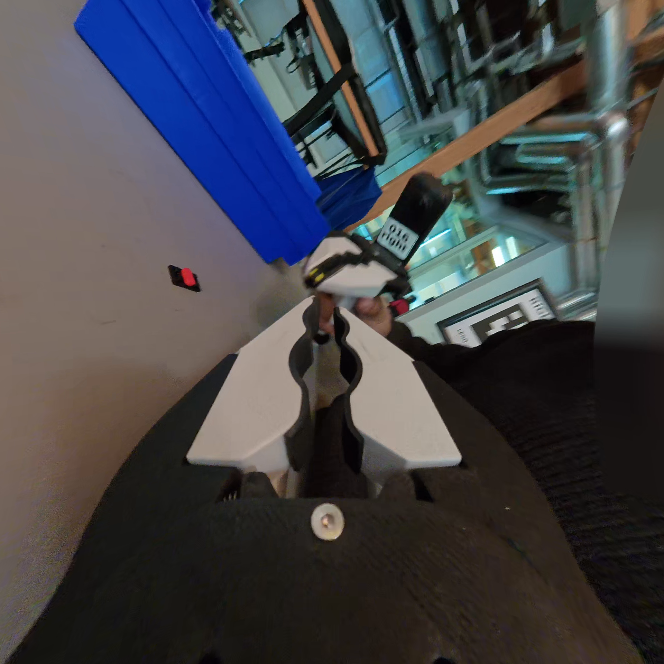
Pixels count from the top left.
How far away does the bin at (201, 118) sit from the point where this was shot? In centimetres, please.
28.5 centimetres
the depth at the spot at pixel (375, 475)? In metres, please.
0.074 metres
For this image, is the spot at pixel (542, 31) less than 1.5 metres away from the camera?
No
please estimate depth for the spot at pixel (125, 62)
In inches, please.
10.1 inches
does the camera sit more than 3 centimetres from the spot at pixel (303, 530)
Yes
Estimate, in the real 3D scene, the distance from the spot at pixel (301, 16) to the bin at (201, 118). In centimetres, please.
156.8 centimetres
